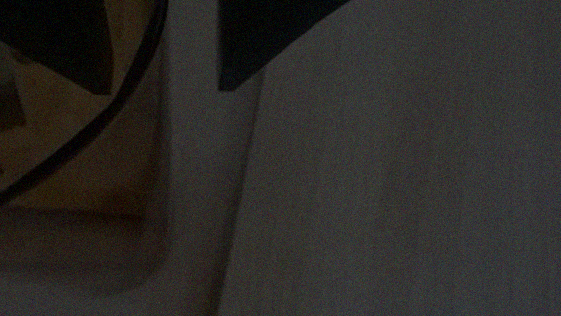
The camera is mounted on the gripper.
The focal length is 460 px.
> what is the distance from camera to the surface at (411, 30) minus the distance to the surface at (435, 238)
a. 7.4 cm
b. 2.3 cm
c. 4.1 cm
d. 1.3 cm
c. 4.1 cm
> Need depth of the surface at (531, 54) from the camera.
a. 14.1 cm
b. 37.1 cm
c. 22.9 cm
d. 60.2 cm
c. 22.9 cm
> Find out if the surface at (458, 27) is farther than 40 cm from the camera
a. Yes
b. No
b. No
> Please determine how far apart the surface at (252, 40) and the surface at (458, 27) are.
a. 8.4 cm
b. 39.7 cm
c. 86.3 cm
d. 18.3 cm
d. 18.3 cm
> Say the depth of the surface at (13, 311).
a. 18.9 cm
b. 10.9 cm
a. 18.9 cm
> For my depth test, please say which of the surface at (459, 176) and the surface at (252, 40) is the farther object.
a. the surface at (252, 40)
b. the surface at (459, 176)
b. the surface at (459, 176)
